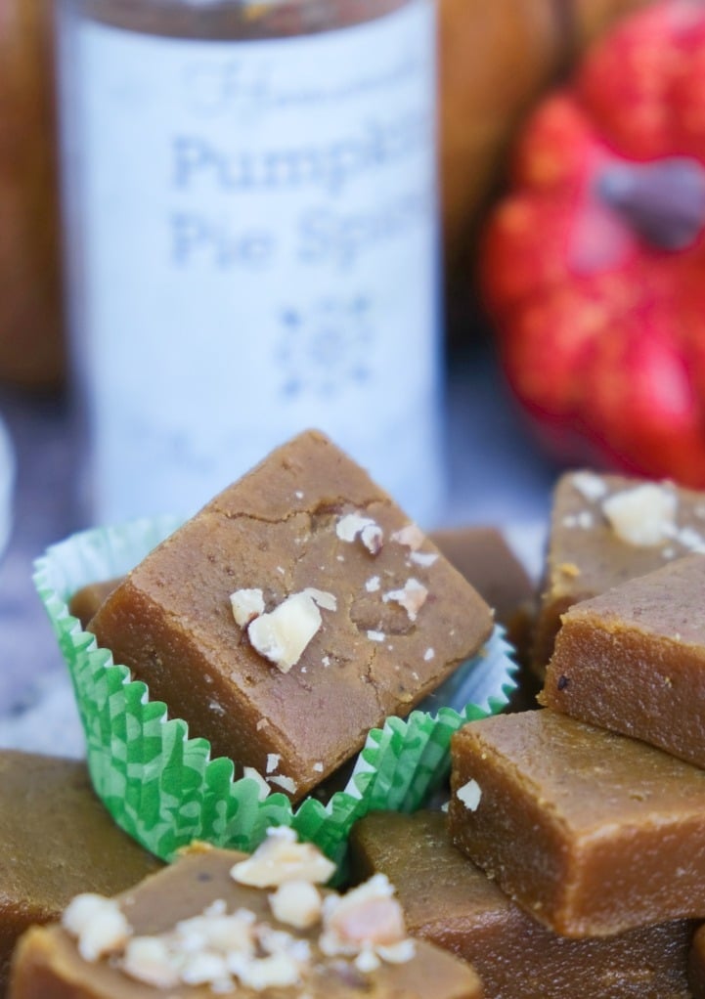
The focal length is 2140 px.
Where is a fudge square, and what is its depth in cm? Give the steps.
Position in the image: (294, 617)
Edge pixels: (114, 655), (462, 578)
Apparent size = √((462 - 114)² + (655 - 578)²) = 356 px
Physical size ≈ 3.4 cm
Depth = focal length · physical size / apparent size = 2140 · 3.4 / 356 = 20.4 cm
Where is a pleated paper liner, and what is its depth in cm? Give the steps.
Position in the image: (186, 768)
Edge pixels: (74, 680), (434, 788)
Apparent size = √((434 - 74)² + (788 - 680)²) = 376 px
Physical size ≈ 3.7 cm
Depth = focal length · physical size / apparent size = 2140 · 3.7 / 376 = 21.1 cm
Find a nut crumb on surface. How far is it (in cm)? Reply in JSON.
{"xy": [286, 630], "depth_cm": 20.1}
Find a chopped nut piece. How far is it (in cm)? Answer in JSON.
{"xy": [283, 862], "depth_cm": 18.7}
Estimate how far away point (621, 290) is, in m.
0.299
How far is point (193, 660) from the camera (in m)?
0.200
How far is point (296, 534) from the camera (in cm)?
21.1
